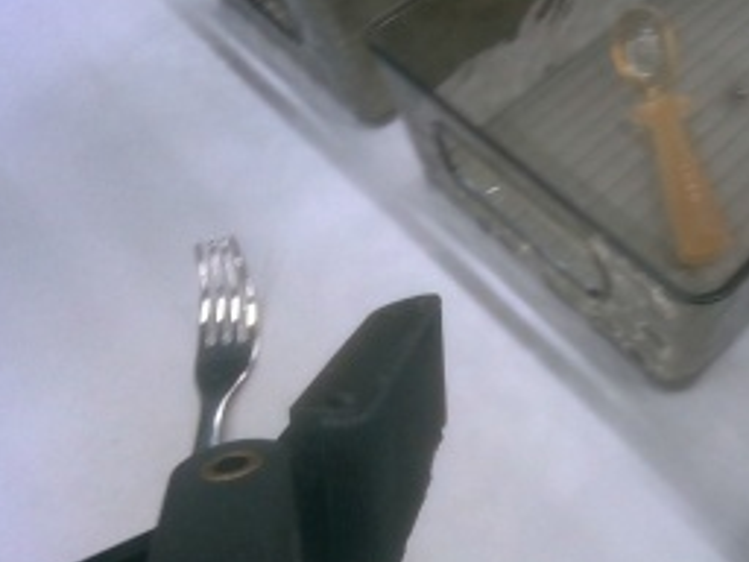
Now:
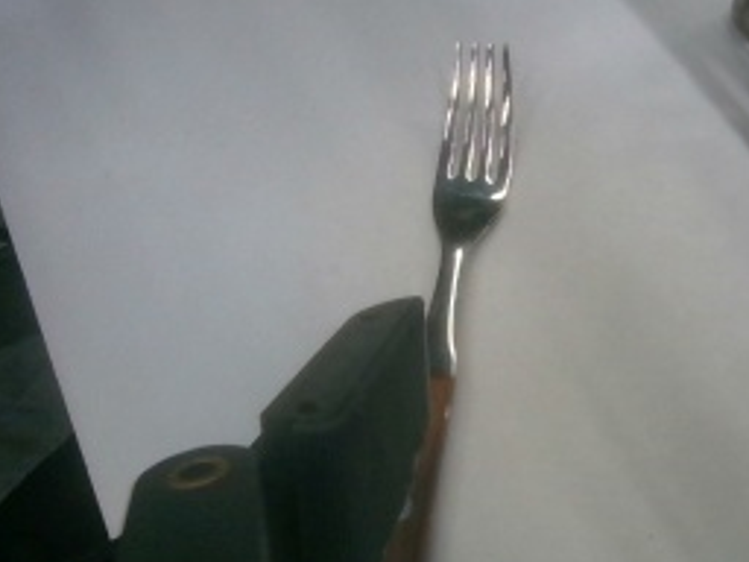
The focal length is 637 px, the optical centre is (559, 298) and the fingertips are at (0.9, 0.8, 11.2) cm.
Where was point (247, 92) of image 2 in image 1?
[36, 310]
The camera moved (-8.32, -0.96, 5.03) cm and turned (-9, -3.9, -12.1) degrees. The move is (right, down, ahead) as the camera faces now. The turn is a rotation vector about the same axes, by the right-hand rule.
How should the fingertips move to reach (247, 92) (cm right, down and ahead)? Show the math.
In image 1: (36, 310)
Lens distortion: small
With the camera's turn undone = (36, 310) rotated by (9, 3.9, 12.1) degrees = (113, 109)
Shift in x = 113 - 247 = -134 px
Pixels from centre = 113 - 559 = -446 px
Depth = (focal length · move right - pixels from centre · move ahead) / shift = (637 · (-8.32) - (-446) · 5.03) / (-134) = (-5299.84 - (-2243.38)) / (-134) = -3056.46 / (-134) = 22.8 cm
Right of the camera = (x - centre x) · depth / focal length = (247 - 559) · 22.8 / 637 = -11.2 cm
Down from the camera = (y - centre y) · depth / focal length = (92 - 298) · 22.8 / 637 = -7.4 cm
From the fingertips = (right, down, depth) - fingertips = (-11.2, -7.4, 22.8) - (0.9, 0.8, 11.2) = (-12.1, -8.2, 11.6) cm
Between the fingers? no
